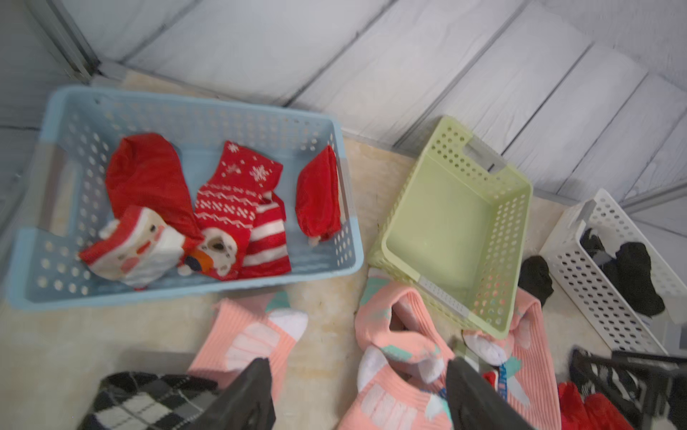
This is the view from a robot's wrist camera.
Would at least one of these be false in the camera view: 'the pink sock at (261, 329) is left of the gripper', 'the gripper is right of the pink sock at (261, 329)'?
1: yes
2: no
2: no
Nudging the pink sock at (261, 329) sideways with fingers on its right side in the camera's view: away from the gripper or toward the gripper?
1: away from the gripper
2: toward the gripper
1: away from the gripper
Scanning the image from right to left, would you reach the red sock at (247, 175) before or after the gripper?
1: after
2: before
1: after
Compared with the left side of the image, does the right side show more or less of the blue basket at (91, 117)?
1: less
2: more
1: less
